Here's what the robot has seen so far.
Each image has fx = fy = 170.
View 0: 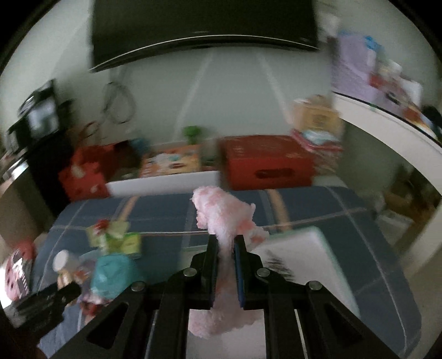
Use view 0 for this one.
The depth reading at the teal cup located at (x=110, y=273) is 21.2 centimeters.
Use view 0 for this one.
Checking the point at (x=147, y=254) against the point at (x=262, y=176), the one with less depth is the point at (x=147, y=254).
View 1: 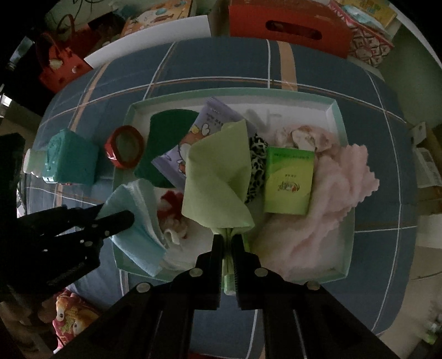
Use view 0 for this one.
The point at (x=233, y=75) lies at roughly 59.6 centimeters from the camera.
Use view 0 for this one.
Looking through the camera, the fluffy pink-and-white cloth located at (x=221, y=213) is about 12.2 centimeters away.
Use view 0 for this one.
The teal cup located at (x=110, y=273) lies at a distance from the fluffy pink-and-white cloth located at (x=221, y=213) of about 23.6 centimeters.
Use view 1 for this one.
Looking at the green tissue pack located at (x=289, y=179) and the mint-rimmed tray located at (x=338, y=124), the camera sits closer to the green tissue pack.
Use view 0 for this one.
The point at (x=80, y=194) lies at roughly 54.1 centimeters from the camera.
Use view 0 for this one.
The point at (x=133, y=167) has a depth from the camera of 65.6 centimeters.
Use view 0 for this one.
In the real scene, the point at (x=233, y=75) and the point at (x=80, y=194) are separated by 83.4 centimeters, point to point.
